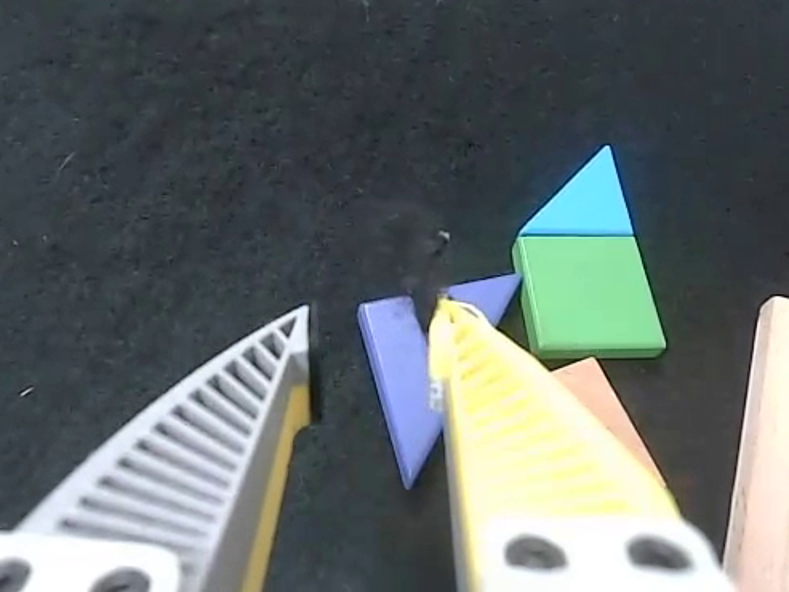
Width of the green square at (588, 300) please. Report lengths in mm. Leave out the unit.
35
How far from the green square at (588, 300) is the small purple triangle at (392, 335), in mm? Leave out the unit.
54
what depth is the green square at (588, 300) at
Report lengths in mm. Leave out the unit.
194
